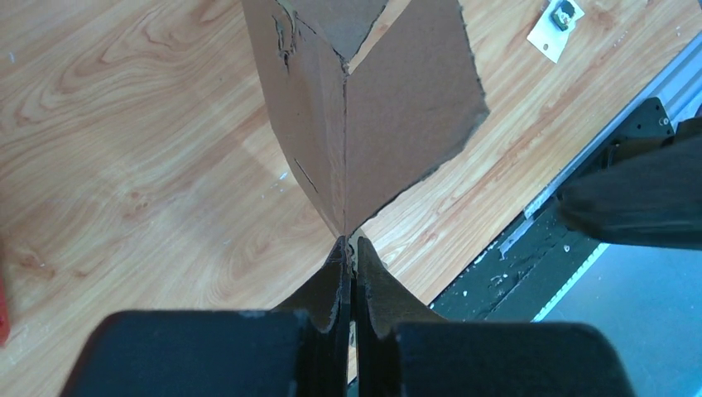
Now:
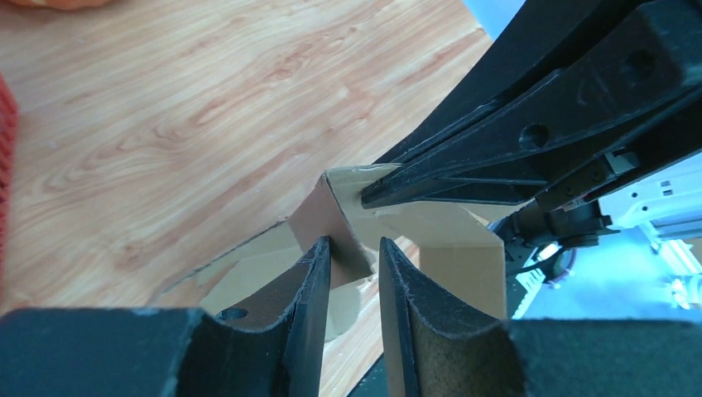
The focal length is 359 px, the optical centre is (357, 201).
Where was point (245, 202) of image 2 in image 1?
[271, 133]
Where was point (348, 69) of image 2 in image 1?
out of view
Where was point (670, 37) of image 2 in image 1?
moved
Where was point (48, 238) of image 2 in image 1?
[37, 184]
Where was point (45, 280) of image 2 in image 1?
[46, 234]
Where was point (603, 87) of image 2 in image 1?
moved
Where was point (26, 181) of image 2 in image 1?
out of view
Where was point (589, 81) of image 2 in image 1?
moved
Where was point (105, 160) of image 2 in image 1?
[86, 80]
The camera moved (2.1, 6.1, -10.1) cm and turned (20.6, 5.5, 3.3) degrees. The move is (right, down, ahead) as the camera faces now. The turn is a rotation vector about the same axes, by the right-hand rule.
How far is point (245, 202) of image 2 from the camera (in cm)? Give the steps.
Match in image 1: (271, 133)
Lens distortion: small
Without the rotation = (271, 133) rotated by (-20.6, -5.5, -3.3) degrees = (233, 270)
Parallax in y = 270 - 202 = 68 px
Pixels from centre = 270 - 201 = 69 px
Depth = (focal length * move down - pixels from centre * move ahead) / parallax = (359 * 6.1 - 69 * (-10.1)) / 68 = (2189.9 - (-696.9)) / 68 = 2886.8 / 68 = 42.5 cm
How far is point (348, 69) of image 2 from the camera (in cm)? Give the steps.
Match in image 1: out of view, so can't triangulate
Depth ~ 52.9 cm
